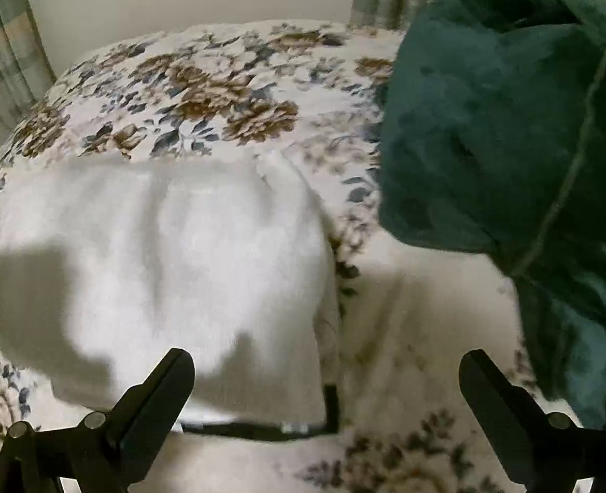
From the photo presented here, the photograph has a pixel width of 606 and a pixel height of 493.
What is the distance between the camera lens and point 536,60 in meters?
0.234

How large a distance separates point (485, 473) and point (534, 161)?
0.363 metres

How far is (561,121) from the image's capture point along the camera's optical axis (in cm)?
21.5

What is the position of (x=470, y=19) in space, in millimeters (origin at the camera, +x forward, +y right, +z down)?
(278, 195, -277)

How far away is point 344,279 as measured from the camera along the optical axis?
41.1 centimetres

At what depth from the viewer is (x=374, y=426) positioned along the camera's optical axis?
0.321 m

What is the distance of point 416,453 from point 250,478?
7.54 inches

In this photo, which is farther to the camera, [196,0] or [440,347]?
[196,0]

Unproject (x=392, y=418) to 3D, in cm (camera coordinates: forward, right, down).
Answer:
(32.6, 10.2, 19.8)

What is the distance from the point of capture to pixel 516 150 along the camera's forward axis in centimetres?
21.9

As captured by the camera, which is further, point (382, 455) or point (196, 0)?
point (196, 0)

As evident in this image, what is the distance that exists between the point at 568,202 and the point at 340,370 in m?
0.303

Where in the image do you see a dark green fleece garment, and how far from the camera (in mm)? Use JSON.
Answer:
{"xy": [562, 141], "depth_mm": 212}

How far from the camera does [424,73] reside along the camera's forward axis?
0.278 m

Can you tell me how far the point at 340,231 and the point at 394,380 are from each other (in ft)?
0.694

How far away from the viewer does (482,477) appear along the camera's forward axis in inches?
10.94

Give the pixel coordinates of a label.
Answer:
(256, 426)

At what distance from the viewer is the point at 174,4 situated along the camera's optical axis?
0.801 m

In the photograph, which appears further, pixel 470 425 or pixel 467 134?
pixel 470 425
